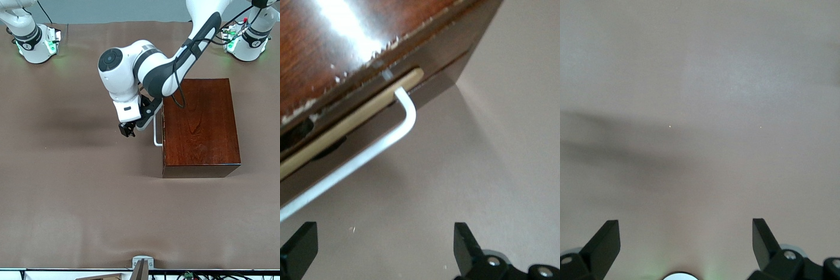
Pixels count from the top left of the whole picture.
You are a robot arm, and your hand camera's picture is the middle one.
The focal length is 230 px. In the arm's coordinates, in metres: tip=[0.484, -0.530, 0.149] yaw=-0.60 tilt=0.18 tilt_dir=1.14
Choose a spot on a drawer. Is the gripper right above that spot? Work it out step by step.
Drawer: at (326, 142)
Where the gripper would land: (397, 202)
Offset right in the image: about -0.044 m
Offset up in the image: about 0.067 m
Image right, in the arm's axes = (cos(yaw), sin(yaw)) = (cos(-0.60), sin(-0.60)) = (0.825, -0.565)
Image up, in the arm's axes = (-sin(yaw), cos(yaw)) = (0.565, 0.825)
Move = offset right * image right + offset up * image up = -0.044 * (0.825, -0.565) + 0.067 * (0.565, 0.825) = (0.002, 0.080) m
Target = tip + move = (0.484, -0.530) + (0.002, 0.080) = (0.486, -0.450) m
Length of the move = sqrt(0.002^2 + 0.080^2) = 0.080 m
Lined up (within 0.02 m)? 0.080 >= 0.02, so no
